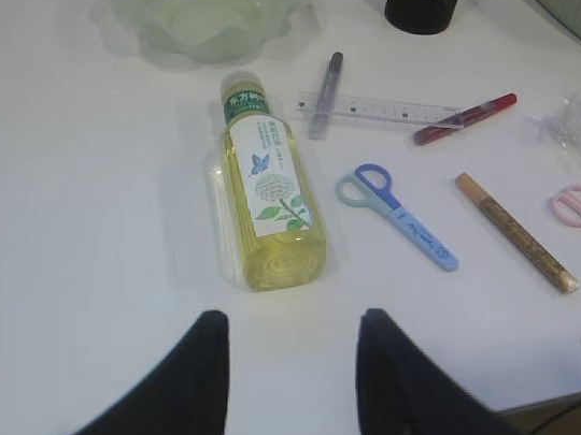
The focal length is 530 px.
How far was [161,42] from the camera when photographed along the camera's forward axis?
1.811 ft

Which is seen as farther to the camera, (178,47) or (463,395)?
(178,47)

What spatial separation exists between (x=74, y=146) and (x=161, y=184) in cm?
9.1

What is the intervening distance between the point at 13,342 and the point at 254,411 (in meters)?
0.170

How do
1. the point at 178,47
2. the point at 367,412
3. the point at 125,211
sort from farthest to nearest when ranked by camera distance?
the point at 178,47 → the point at 125,211 → the point at 367,412

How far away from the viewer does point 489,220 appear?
454 millimetres

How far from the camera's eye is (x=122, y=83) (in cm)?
52.8

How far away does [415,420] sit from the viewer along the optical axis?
0.252 feet

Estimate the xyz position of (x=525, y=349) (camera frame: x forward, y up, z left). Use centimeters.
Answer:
(38.6, -9.4, -16.8)

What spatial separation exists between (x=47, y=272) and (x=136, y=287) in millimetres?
67

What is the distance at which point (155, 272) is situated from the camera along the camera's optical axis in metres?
0.401

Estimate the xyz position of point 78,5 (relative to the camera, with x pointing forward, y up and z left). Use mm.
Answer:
(602, 242, 242)

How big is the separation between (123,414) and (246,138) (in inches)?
13.45

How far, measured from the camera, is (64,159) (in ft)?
1.513

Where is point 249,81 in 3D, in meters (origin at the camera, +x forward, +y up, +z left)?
(0.468, 0.122, 0.037)

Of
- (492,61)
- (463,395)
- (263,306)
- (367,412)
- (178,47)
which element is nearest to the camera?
(463,395)

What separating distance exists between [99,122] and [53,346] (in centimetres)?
22.0

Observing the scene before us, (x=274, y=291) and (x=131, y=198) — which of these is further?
(x=131, y=198)

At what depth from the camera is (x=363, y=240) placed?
1.420 feet

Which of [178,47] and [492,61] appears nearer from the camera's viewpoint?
[178,47]

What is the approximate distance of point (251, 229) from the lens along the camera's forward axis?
1.186 feet

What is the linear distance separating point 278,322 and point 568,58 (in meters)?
0.471

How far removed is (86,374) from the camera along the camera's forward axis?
0.351 metres
